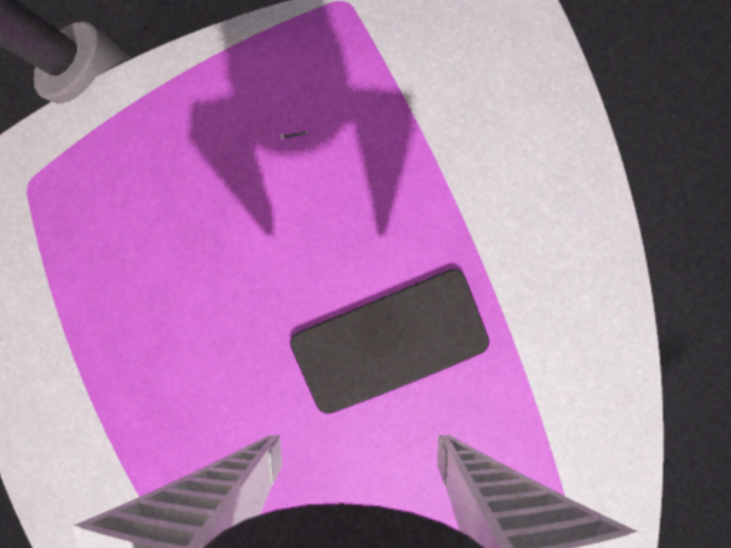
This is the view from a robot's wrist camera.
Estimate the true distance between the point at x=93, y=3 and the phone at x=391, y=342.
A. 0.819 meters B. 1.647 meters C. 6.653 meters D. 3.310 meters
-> B
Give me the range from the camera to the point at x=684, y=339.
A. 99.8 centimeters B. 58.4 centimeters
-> A
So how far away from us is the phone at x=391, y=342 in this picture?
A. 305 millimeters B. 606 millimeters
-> A
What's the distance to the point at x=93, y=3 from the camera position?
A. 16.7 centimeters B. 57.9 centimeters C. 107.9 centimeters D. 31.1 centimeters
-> C
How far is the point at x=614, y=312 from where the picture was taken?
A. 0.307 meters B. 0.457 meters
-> A
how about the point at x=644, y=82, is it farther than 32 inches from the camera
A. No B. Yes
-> B
